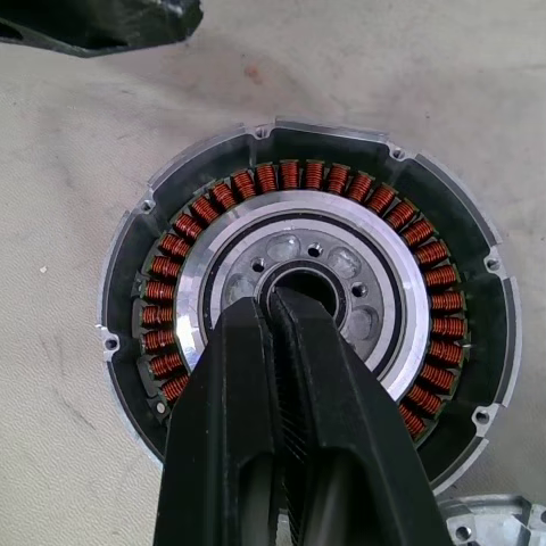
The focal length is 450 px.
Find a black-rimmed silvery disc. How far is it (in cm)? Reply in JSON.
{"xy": [342, 216], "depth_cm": 11.2}
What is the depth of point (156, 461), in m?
0.10
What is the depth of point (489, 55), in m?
0.15
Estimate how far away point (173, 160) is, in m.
0.12
